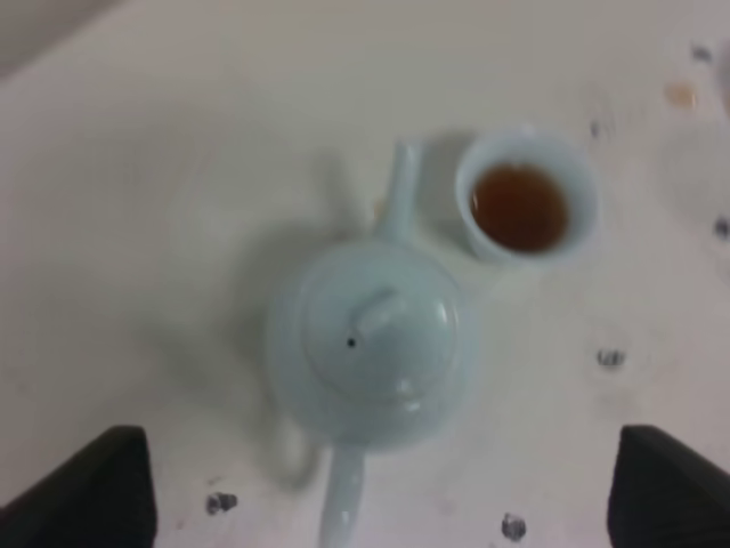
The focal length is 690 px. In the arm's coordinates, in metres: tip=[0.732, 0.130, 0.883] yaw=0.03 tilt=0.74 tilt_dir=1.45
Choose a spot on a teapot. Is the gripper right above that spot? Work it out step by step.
Teapot: pixel (372, 344)
Spot straight below the gripper: (326, 481)
Error right in the image: about 0.007 m
Error up in the image: about 0.036 m
Image right, in the arm's axes = (cos(yaw), sin(yaw)) = (cos(0.03), sin(0.03)) = (1.000, 0.030)
Image up, in the arm's axes = (-sin(yaw), cos(yaw)) = (-0.030, 1.000)
Move = error right * image right + error up * image up = 0.007 * (1.000, 0.030) + 0.036 * (-0.030, 1.000) = (0.006, 0.036) m
Goal = tip + move = (0.732, 0.130) + (0.006, 0.036) = (0.738, 0.166) m
Length of the move = sqrt(0.006^2 + 0.036^2) = 0.036 m
Lined up (within 0.02 m)? 0.036 >= 0.02, so no
